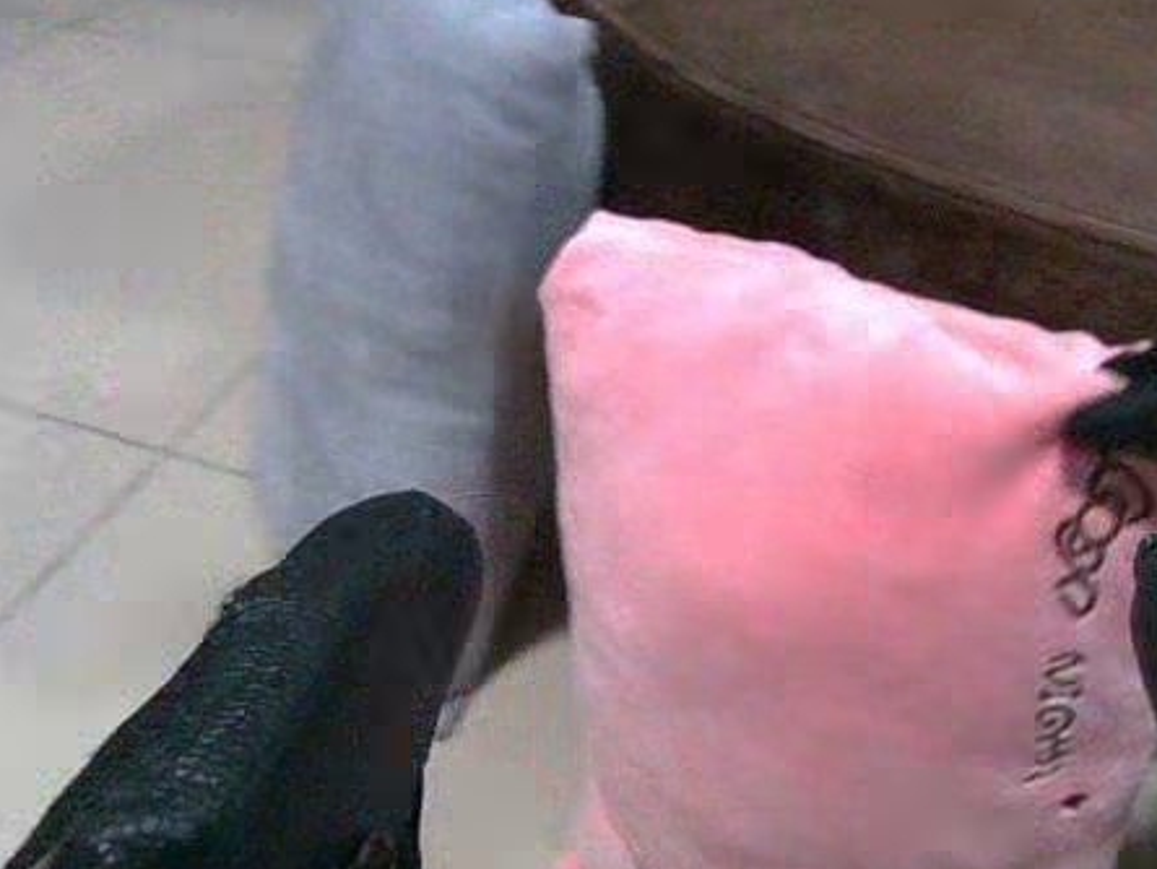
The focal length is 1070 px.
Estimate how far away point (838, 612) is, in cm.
38.8
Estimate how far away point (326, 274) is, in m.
0.495
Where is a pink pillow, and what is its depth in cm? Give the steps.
Position in the image: (872, 737)
Opposite edges: (568, 574), (1151, 757)
Size in the image = sqrt((1151 - 568)**2 + (757 - 574)**2) = 611 px
True size ~ 25.1 cm
Depth = focal length * true size / size in the image = 1070 * 25.1 / 611 = 44.0 cm
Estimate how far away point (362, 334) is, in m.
0.491
